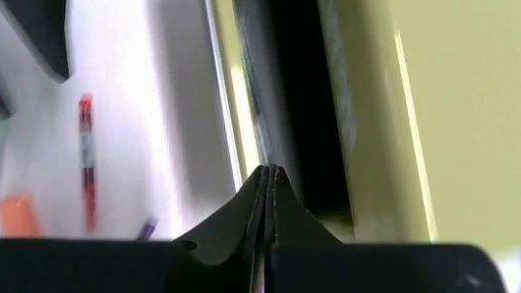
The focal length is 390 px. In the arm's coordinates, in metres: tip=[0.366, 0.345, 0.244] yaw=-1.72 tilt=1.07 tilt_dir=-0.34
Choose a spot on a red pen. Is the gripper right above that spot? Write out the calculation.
Red pen: pixel (86, 101)
Going straight down, the gripper lands at: (200, 183)
Gap right in the image: about -0.101 m
Gap up in the image: about 0.070 m
Image right, in the arm's axes = (cos(yaw), sin(yaw)) = (cos(-1.72), sin(-1.72)) = (-0.149, -0.989)
Image up, in the arm's axes = (-sin(yaw), cos(yaw)) = (0.989, -0.149)
Move = gap right * image right + gap up * image up = -0.101 * (-0.149, -0.989) + 0.070 * (0.989, -0.149) = (0.084, 0.089) m
Target = tip + move = (0.366, 0.345) + (0.084, 0.089) = (0.450, 0.434) m
Distance to move = sqrt(0.084^2 + 0.089^2) = 0.122 m
Lined up (within 0.02 m)? 0.122 >= 0.02, so no
